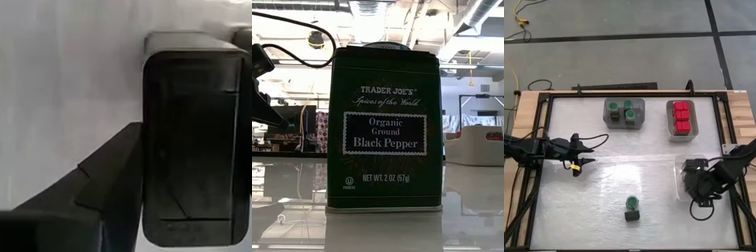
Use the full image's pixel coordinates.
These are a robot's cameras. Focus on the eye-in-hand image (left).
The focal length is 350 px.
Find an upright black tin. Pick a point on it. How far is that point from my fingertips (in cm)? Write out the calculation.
Where the fingertips would meet: pixel (192, 138), depth ≈ 10.9 cm
Upright black tin: pixel (196, 136), depth ≈ 9.6 cm
Ahead = object depth − fingertip depth = 9.6 − 10.9 = -1.3 cm
Right of the fingertips ≈ 0.0 cm
Down from the fingertips ≈ -0.3 cm
Straight-line distance = √(ahead² + right² + down²) = √((-1.3)² + 0.0² + (-0.3)²) = 1.3 cm
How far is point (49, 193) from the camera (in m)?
0.063
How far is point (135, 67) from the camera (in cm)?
17.2
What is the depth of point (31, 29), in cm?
16.6
